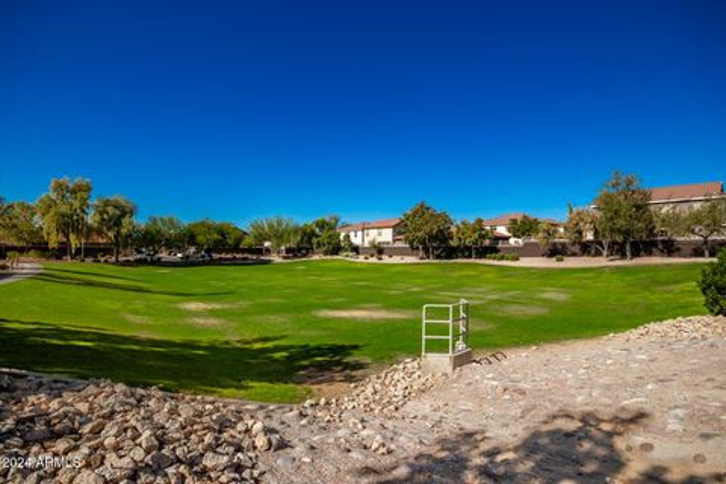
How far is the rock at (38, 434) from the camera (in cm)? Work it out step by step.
Endpoints: (23, 437), (50, 431)
Actual span ≈ 34.2 cm
Span in pixels = sqrt((50 - 23)^2 + (437 - 431)^2) = 28 px
Focal length ≈ 440 px
Distance from the camera = focal length * actual span / span in pixels = 440 * 34.2 / 28 = 537.4 cm
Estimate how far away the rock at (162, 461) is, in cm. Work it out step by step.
Endpoints: (145, 460), (176, 460)
Actual span ≈ 38.1 cm
Span in pixels = 176 - 145 = 31 px
Distance from the camera = focal length * actual span / span in pixels = 440 * 38.1 / 31 = 540.8 cm
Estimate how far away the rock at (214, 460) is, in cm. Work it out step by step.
Endpoints: (202, 458), (230, 464)
Actual span ≈ 37.9 cm
Span in pixels = sqrt((230 - 202)^2 + (464 - 458)^2) = 29 px
Distance from the camera = focal length * actual span / span in pixels = 440 * 37.9 / 29 = 575.0 cm
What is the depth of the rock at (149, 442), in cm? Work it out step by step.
Endpoints: (145, 430), (155, 450)
Actual span ≈ 29.1 cm
Span in pixels = sqrt((155 - 145)^2 + (450 - 430)^2) = 22 px
Distance from the camera = focal length * actual span / span in pixels = 440 * 29.1 / 22 = 582.0 cm
